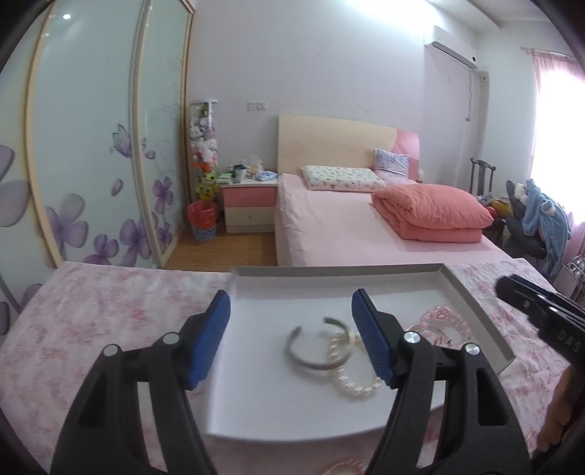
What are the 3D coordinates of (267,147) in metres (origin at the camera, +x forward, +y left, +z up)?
(1.967, 0.227, 0.843)

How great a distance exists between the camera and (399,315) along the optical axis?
255mm

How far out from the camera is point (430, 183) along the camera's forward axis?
7.531 feet

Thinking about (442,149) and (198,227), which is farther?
(442,149)

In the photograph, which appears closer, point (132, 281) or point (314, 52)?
point (132, 281)

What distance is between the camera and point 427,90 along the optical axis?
175.2 centimetres

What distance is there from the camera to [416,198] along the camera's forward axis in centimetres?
105.8

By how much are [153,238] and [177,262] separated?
285mm

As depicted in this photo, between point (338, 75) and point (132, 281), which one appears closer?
point (132, 281)

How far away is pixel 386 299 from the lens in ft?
0.926

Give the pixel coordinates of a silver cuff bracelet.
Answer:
(311, 347)

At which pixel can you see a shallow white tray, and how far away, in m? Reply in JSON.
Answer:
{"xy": [256, 402], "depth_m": 0.158}

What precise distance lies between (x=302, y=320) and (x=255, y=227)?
1.726 meters

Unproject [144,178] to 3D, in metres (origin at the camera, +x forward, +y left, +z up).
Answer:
(1.161, 0.926, 0.378)

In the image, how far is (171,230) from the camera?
5.423ft

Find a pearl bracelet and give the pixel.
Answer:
(351, 380)

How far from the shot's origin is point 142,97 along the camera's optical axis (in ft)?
3.156

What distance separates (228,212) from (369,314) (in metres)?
1.871

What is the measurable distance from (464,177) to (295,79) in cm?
247.0

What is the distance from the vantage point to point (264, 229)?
76.68 inches
